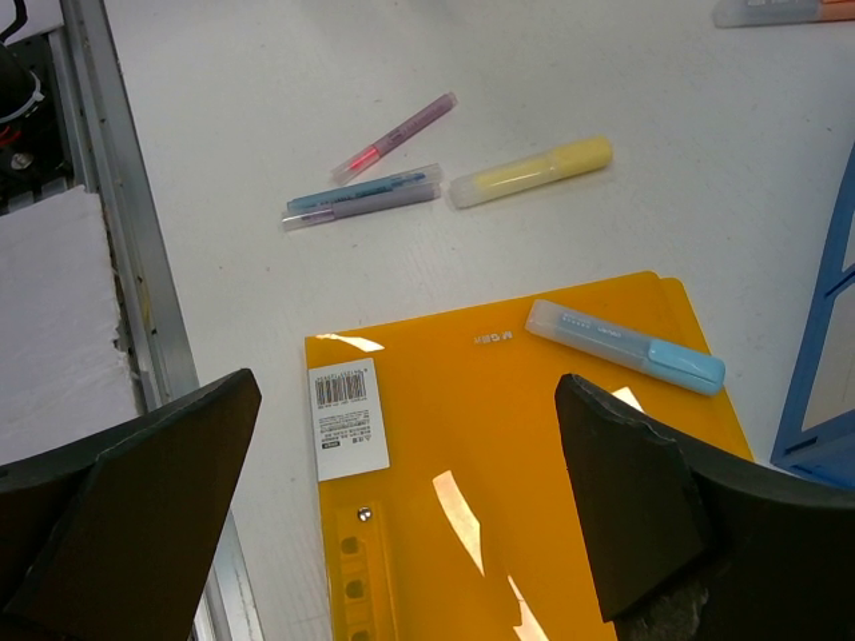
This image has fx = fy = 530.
In this image, the blue pen @ <358, 191> sits on the gripper's left.
The left/right displacement of the thin pink pen @ <396, 138> relative to the tool tip is 0.021 m to the left.
To be in line with the light blue marker @ <624, 345>, the fingertips should slide 0.122 m to the right.
Relative to my fingers, the yellow marker @ <532, 171> is on my right.
